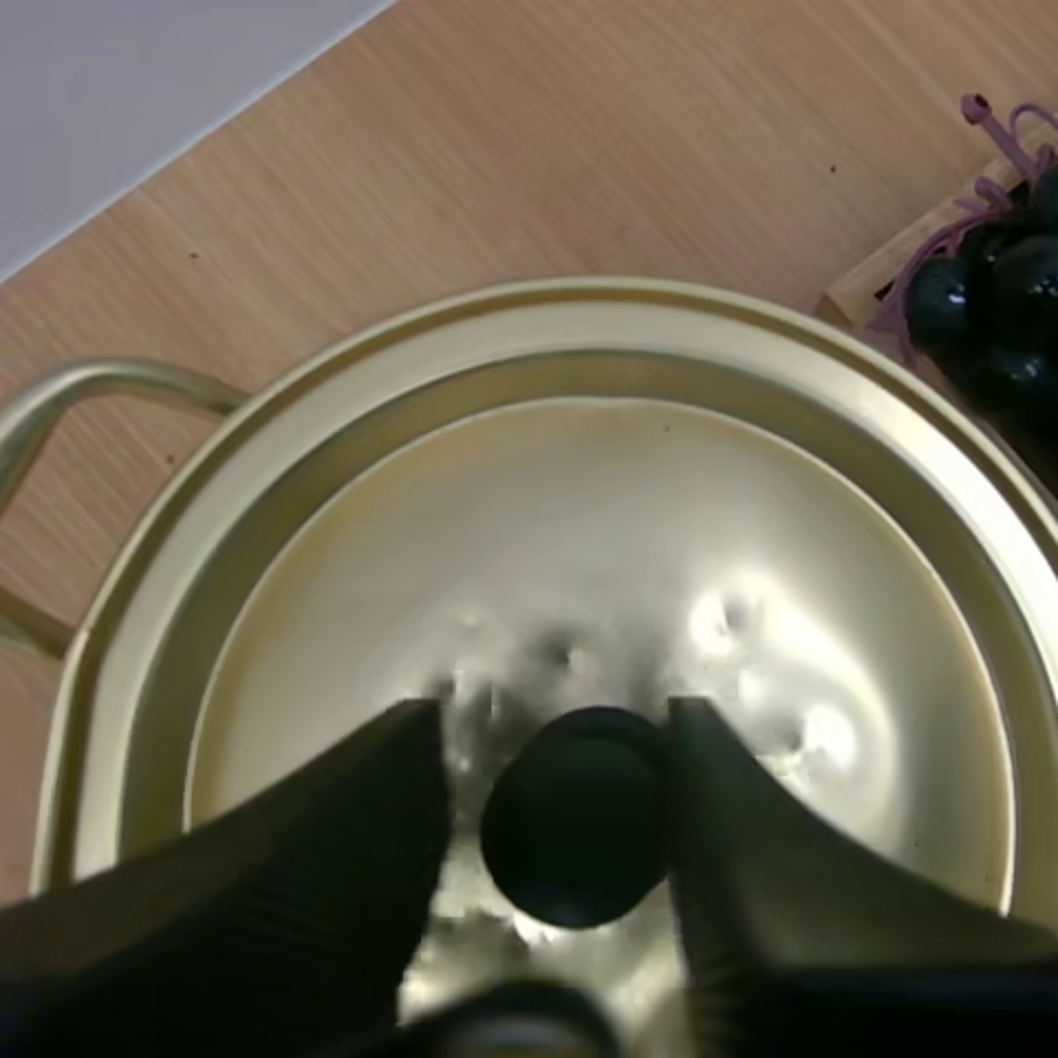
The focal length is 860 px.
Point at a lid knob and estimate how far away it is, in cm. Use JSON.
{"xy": [574, 816], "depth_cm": 10.6}
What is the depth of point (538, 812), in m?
0.106
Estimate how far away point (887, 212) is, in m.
0.227
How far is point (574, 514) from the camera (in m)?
0.142
